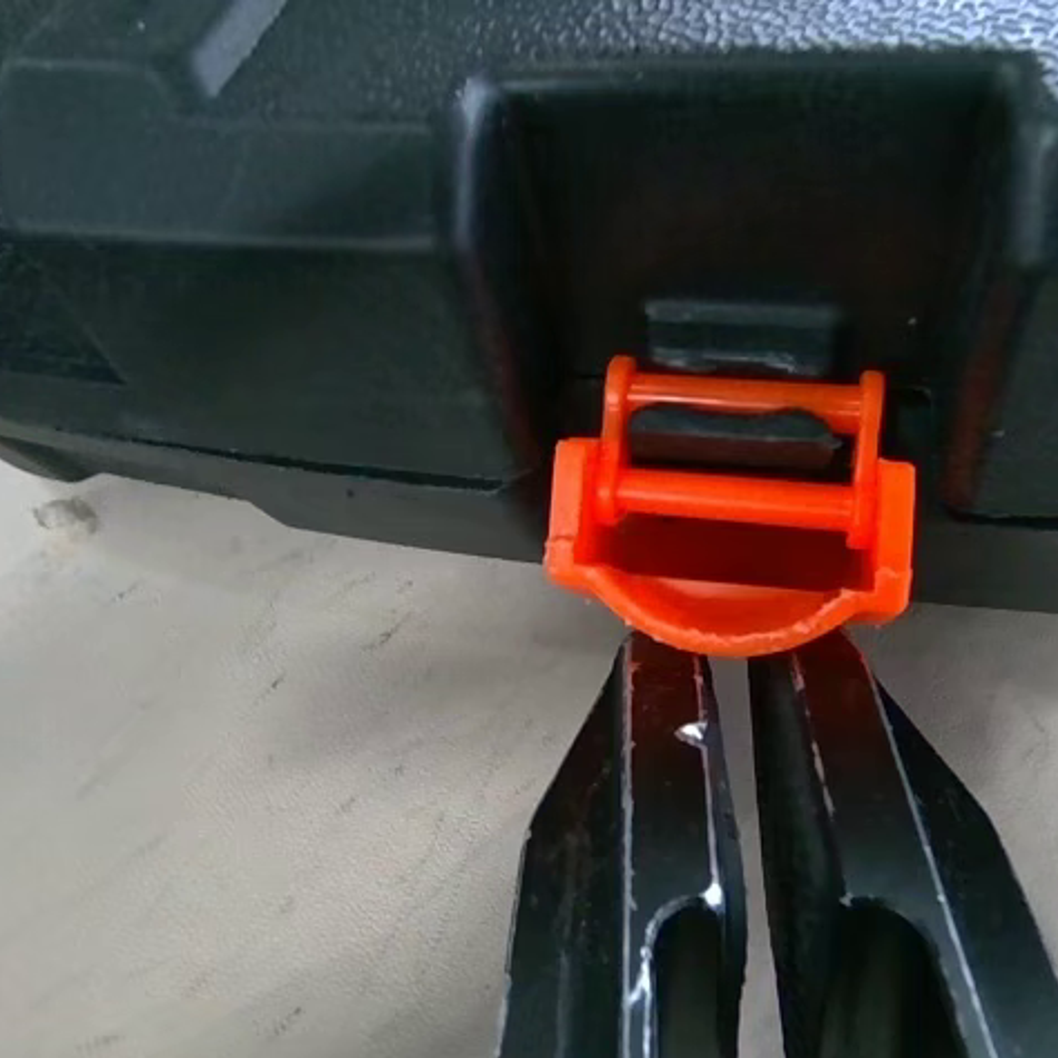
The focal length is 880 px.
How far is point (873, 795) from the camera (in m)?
0.064
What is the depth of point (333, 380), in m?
0.069
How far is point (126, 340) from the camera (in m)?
0.069
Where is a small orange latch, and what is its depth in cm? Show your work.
Pixel: (731, 516)
Opposite edges: (549, 498), (917, 521)
Apparent size = √((917 - 549)² + (521 - 498)²) = 369 px
Actual size ≈ 2.8 cm
Depth = focal length × actual size / apparent size = 880 × 2.8 / 369 = 6.7 cm
